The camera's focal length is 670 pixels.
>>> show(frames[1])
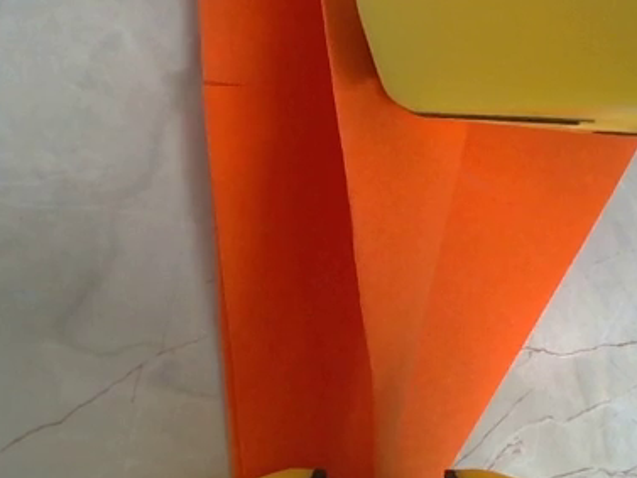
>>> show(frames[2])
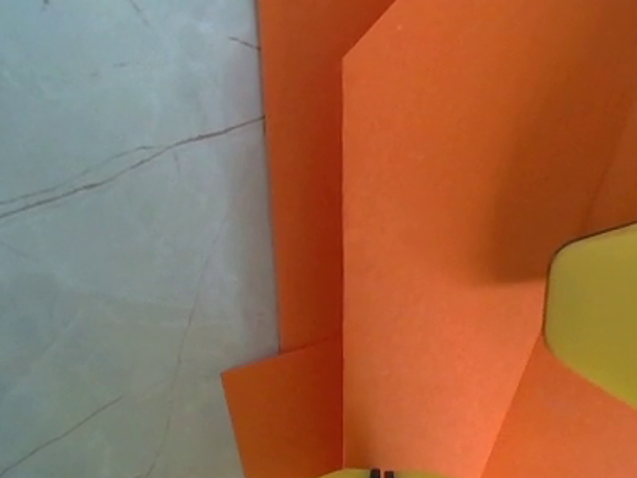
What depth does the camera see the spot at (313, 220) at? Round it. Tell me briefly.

About 4in.

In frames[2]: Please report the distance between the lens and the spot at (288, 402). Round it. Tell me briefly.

Around 4in.

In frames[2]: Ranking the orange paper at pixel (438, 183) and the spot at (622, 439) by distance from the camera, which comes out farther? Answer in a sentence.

The spot at (622, 439) is more distant.

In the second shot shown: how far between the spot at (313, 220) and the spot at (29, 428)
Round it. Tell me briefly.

Estimated: 2in.

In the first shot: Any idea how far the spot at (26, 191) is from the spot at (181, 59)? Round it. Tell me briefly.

1in

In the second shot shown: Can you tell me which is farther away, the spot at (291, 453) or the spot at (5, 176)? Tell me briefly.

Probably the spot at (291, 453).

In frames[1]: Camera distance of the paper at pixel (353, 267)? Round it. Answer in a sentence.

I'd estimate 4in.

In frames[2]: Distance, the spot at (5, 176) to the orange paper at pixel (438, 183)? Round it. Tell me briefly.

Roughly 2in in a straight line.

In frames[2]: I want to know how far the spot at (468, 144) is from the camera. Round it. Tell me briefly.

About 4in.

